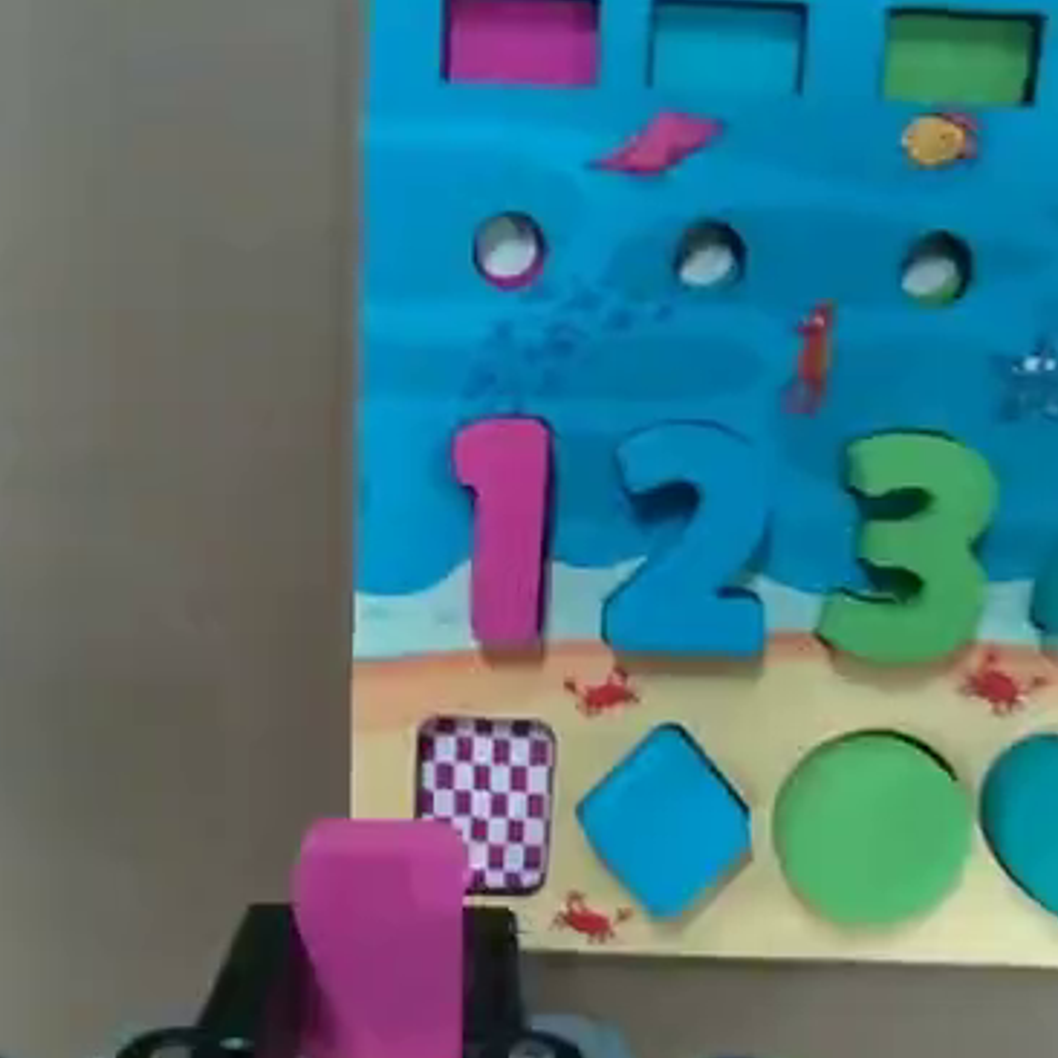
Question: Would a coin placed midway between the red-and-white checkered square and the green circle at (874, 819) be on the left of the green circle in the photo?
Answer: yes

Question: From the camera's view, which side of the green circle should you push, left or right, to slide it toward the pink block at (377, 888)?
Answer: right

